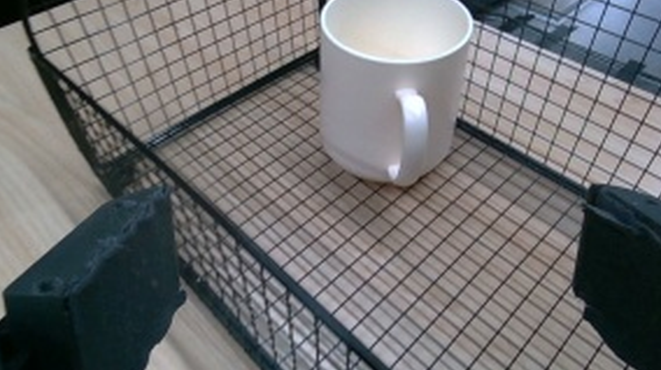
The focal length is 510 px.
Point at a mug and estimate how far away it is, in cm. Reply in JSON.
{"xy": [392, 77], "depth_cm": 24.5}
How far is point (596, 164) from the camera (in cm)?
32.2
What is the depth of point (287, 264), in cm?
27.5
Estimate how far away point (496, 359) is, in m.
0.236
